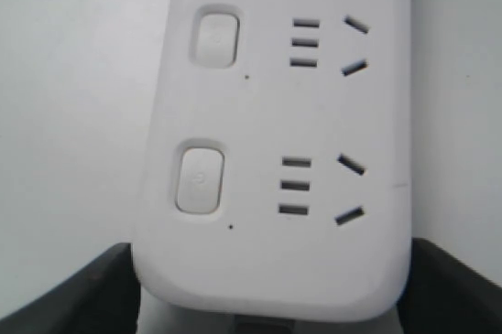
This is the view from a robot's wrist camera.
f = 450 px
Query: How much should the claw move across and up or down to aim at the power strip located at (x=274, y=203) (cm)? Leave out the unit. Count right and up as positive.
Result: 0.0, 2.8
